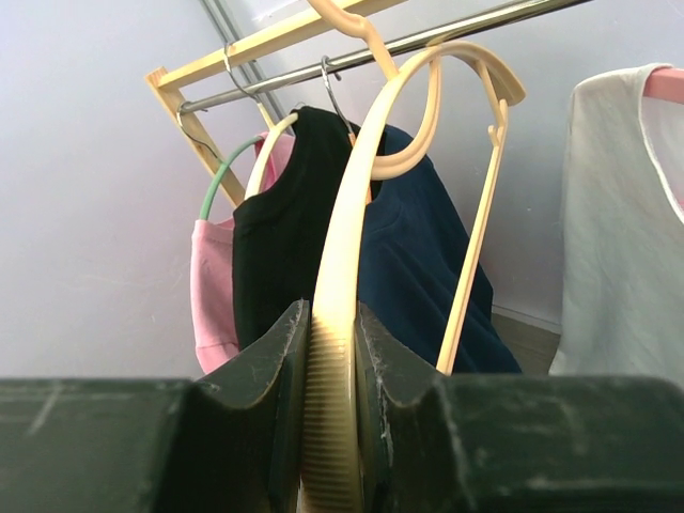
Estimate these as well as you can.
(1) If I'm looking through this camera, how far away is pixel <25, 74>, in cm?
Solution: 60.3 cm
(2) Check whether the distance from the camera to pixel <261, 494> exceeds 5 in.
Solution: no
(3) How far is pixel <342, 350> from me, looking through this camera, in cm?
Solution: 11.5 cm
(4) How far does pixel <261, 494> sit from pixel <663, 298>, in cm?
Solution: 36.1 cm
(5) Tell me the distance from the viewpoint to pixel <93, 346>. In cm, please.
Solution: 73.0 cm
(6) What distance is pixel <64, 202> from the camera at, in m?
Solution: 0.665 m
